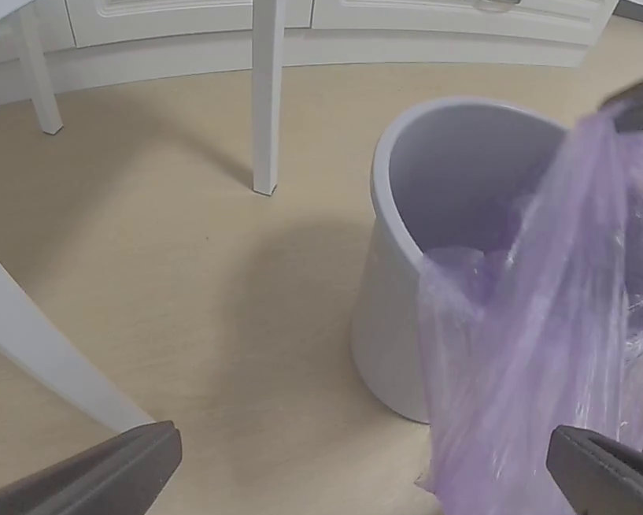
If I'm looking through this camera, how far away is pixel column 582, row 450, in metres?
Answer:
About 0.076 metres.
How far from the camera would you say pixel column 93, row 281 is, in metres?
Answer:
About 0.442 metres.
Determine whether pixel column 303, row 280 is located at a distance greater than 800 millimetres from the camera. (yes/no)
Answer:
No.
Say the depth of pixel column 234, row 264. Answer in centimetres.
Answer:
About 47.6 centimetres.
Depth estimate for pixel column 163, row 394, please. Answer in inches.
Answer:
About 15.0 inches.
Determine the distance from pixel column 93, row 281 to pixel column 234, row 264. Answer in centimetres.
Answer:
About 16.6 centimetres.
